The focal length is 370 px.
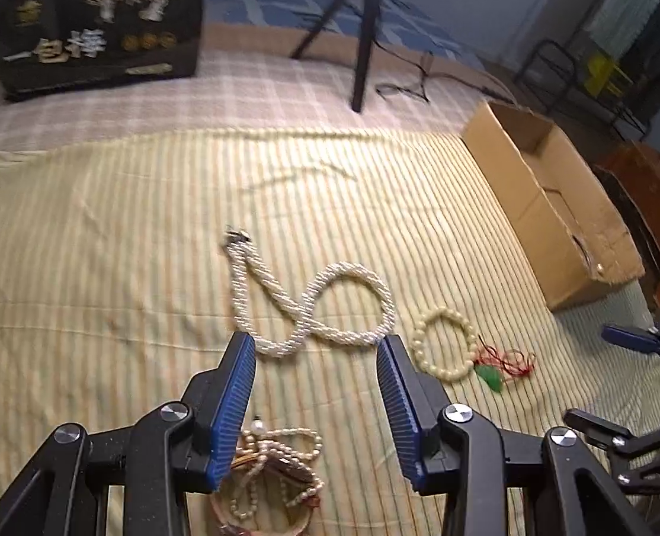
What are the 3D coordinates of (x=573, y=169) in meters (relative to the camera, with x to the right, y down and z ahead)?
(0.349, -0.135, 0.422)

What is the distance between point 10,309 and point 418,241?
0.315 meters

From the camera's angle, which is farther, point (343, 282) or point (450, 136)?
point (450, 136)

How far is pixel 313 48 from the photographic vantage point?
1.489 feet

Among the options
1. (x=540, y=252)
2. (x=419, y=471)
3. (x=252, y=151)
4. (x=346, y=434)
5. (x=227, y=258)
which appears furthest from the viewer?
(x=540, y=252)

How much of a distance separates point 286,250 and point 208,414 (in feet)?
0.620

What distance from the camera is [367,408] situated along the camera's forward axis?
0.218m

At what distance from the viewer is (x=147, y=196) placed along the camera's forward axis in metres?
0.244

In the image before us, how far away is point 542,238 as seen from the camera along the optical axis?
0.321 metres

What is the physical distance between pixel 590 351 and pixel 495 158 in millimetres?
240

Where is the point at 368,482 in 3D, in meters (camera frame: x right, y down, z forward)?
(0.025, 0.131, 0.194)

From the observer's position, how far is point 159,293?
0.212 metres

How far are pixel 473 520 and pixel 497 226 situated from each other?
0.351 metres

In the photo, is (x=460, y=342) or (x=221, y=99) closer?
(x=460, y=342)

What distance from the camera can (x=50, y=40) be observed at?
22.4 centimetres

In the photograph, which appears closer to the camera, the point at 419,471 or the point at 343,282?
the point at 419,471

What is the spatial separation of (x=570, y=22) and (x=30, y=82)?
105.13 inches

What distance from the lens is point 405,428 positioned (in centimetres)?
8.2

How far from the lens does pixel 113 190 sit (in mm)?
237

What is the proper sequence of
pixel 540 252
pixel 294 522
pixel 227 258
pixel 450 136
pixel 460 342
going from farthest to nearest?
1. pixel 450 136
2. pixel 540 252
3. pixel 460 342
4. pixel 227 258
5. pixel 294 522

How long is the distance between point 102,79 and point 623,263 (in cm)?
64.4

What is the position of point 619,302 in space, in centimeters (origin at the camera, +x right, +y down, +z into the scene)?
(39.0, 5.2, 37.6)

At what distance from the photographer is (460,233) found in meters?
0.328
